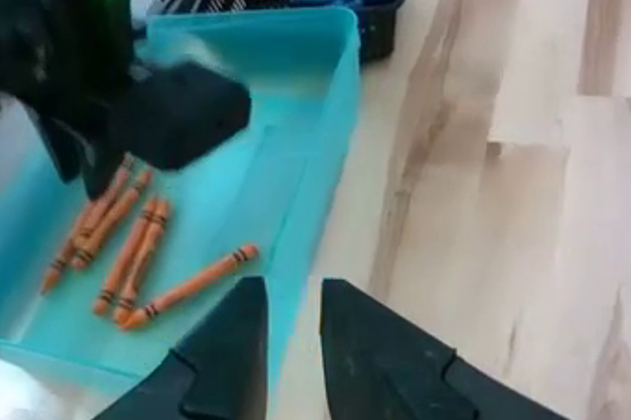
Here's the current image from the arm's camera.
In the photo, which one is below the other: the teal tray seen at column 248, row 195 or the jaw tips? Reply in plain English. In the photo, the jaw tips are below the teal tray seen at column 248, row 195.
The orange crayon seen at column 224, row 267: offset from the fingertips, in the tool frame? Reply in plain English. You'd move 2.0 cm to the left, 10.1 cm down and 21.9 cm forward.
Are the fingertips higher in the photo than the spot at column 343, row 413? Yes.
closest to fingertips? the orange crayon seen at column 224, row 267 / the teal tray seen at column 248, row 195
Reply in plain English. The answer is the orange crayon.
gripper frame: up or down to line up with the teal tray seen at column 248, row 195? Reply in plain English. To aim directly at the teal tray seen at column 248, row 195, the end effector must shift, in its own frame, down.
